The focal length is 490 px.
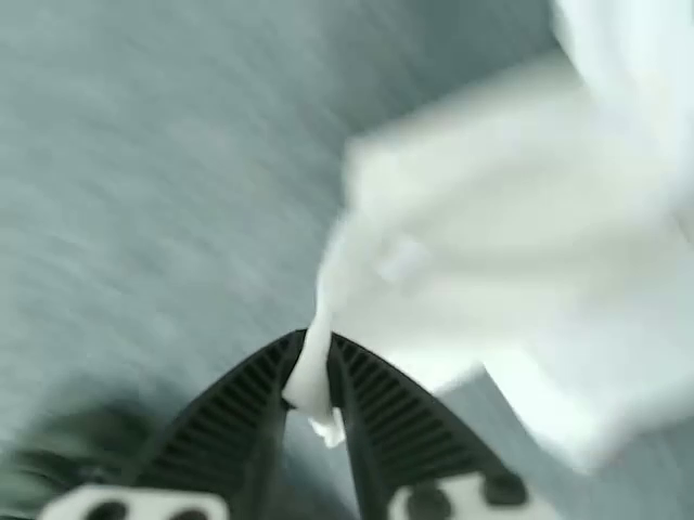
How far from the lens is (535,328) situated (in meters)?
0.171

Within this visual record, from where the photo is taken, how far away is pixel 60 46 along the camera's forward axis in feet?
0.743

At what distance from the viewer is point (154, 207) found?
0.735ft

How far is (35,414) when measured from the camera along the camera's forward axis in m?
0.262

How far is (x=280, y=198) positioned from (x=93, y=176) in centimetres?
9.6

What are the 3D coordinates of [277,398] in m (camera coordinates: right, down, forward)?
(-0.015, 0.029, 0.105)

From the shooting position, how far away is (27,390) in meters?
0.262

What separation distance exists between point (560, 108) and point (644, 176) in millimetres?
35

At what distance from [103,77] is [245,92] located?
7.2 cm

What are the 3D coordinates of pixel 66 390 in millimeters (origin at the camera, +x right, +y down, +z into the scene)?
(-144, 67, 253)

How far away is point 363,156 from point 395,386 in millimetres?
110

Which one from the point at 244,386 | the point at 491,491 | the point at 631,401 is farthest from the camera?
the point at 631,401

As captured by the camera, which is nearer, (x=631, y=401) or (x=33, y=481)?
(x=631, y=401)

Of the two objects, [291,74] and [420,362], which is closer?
[420,362]

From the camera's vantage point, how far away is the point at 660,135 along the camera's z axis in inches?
6.11

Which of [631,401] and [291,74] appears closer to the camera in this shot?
[631,401]

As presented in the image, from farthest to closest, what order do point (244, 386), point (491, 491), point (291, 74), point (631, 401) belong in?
point (291, 74)
point (631, 401)
point (244, 386)
point (491, 491)

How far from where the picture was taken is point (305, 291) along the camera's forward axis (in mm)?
207

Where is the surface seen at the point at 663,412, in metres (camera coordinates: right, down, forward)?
(0.111, 0.053, 0.171)

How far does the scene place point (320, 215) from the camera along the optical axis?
20.1 centimetres

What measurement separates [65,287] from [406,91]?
190mm

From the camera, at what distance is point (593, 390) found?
17.3cm

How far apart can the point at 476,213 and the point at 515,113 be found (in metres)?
0.035
